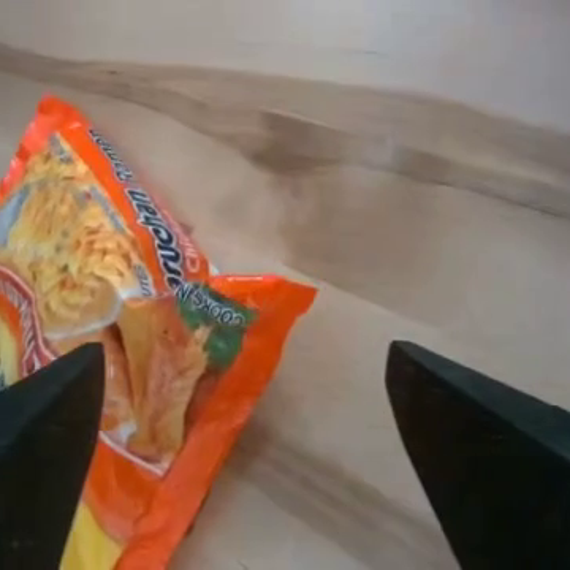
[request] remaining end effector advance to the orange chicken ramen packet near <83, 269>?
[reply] 4.8 centimeters
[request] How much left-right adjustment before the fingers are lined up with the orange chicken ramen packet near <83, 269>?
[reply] left: 4.8 centimeters
